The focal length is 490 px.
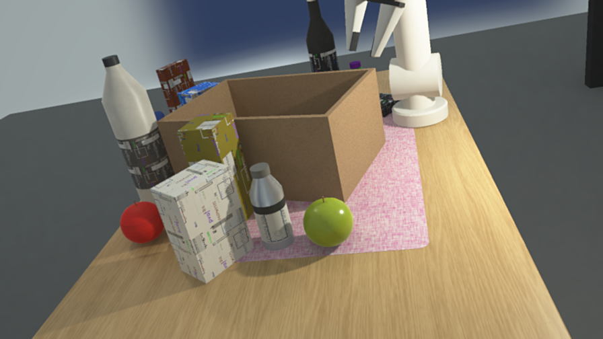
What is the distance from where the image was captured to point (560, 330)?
550mm

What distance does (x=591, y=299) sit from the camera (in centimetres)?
169.2

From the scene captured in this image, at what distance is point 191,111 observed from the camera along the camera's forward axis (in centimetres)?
107.3

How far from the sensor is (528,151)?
269.8 centimetres

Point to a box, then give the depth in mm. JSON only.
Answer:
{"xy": [203, 218], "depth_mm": 737}

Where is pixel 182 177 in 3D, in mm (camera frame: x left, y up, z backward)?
(181, -12, -754)

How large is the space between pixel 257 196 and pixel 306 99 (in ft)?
1.349

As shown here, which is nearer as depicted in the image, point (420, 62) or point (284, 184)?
point (284, 184)

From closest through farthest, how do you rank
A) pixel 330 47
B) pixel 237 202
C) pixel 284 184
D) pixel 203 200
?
1. pixel 203 200
2. pixel 237 202
3. pixel 284 184
4. pixel 330 47

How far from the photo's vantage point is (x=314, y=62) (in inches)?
52.98

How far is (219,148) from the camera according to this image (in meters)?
0.824

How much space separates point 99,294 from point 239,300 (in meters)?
0.251

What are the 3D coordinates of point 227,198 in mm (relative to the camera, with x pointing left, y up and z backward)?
(115, -45, -764)

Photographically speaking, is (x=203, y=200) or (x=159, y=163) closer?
(x=203, y=200)

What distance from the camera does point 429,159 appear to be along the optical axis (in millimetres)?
981

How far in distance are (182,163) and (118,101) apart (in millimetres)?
174

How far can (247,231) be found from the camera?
31.78 inches

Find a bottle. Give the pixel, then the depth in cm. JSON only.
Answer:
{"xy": [270, 209], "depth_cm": 77.0}

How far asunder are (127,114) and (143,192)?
0.567ft
